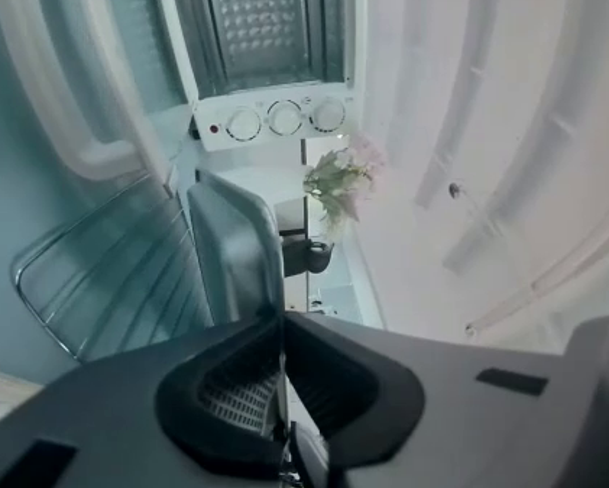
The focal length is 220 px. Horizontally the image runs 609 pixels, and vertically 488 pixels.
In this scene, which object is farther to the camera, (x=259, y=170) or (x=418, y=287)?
(x=418, y=287)

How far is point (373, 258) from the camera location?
12.086 ft

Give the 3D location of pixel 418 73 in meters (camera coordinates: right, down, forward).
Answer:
(1.995, -2.693, 2.773)

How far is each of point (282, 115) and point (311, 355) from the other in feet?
0.936

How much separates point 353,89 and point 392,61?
445.4 cm

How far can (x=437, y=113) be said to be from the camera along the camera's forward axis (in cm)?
283.8

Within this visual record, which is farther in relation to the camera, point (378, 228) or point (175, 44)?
point (378, 228)

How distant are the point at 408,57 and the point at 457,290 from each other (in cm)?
393.2

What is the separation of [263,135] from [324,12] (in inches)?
8.23

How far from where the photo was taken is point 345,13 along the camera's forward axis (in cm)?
18.1

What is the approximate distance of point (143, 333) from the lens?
0.543 ft

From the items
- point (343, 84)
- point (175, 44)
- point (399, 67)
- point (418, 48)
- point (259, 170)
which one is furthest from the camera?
point (399, 67)

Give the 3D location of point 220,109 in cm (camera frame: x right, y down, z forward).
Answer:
(-11.3, -18.3, 24.8)

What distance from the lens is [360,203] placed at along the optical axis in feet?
1.059

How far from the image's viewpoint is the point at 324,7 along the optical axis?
0.203m

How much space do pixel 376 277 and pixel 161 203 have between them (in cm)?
360.1

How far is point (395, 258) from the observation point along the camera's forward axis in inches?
143.54

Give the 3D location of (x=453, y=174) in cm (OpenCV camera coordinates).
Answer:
(233.0, -97.8, 298.9)

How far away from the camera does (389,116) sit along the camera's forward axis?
386.2 centimetres

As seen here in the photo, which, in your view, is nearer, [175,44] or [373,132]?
[175,44]

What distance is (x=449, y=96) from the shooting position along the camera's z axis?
250.2cm

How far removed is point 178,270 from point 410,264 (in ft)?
12.648

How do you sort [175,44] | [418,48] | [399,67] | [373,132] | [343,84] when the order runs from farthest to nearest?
[373,132] > [399,67] > [418,48] > [343,84] > [175,44]
